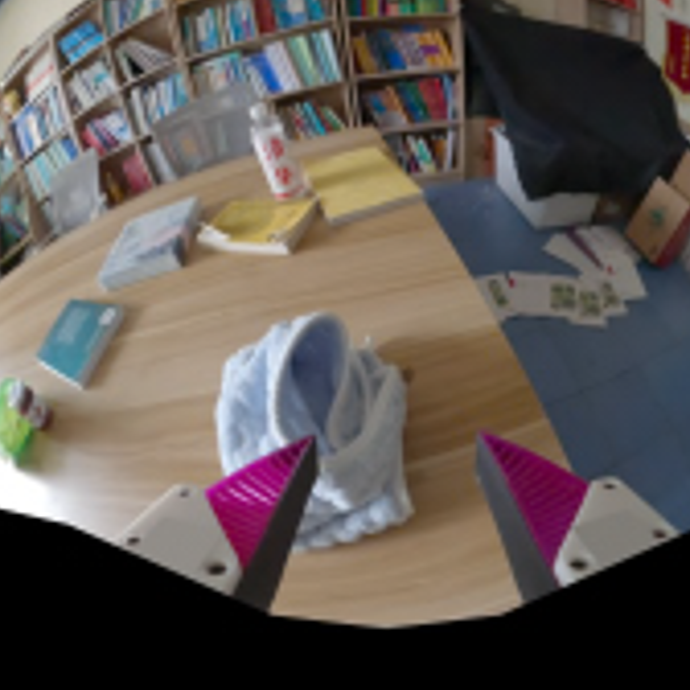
What's nearer the camera in this picture, the point at 445,63 or the point at 314,408?
[1] the point at 445,63
[2] the point at 314,408
Answer:
2
Please tell me the depth of the point at 659,252 as seen from the camera.
[1] 1.151 m
[2] 0.536 m
Answer:
1
If you measured straight from the point at 404,154 to the point at 396,203 with a ruler, what would you get?
[1] 1.573 m
[2] 1.022 m
Answer:
1
Estimate depth: the point at 404,154.
[1] 2.889 m
[2] 1.893 m
Answer:
2
Taking 1 m as the threshold, is the point at 396,203 beyond it from the camera?
[1] No
[2] Yes
Answer:
1
How far does the point at 650,342 lie from the point of view of this shot?
[1] 0.539 m
[2] 0.276 m
[3] 1.054 m
[4] 2.059 m
Answer:
3
Let me know the depth of the point at 470,601.
[1] 0.244 m
[2] 0.869 m
[3] 0.373 m
[4] 0.569 m
Answer:
1
